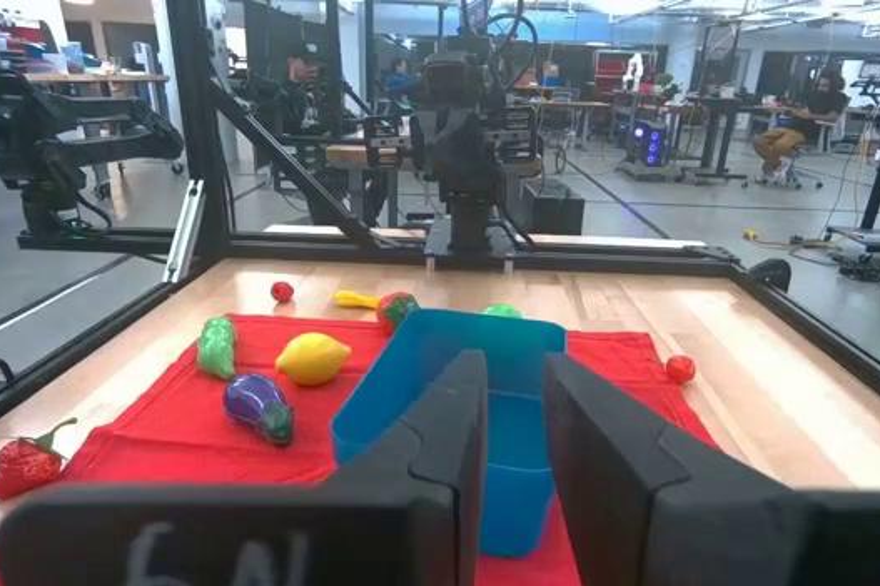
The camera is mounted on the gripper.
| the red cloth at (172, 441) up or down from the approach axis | down |
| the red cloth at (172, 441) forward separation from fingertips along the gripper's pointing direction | 22.3 centimetres |
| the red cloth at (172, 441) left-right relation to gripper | left |
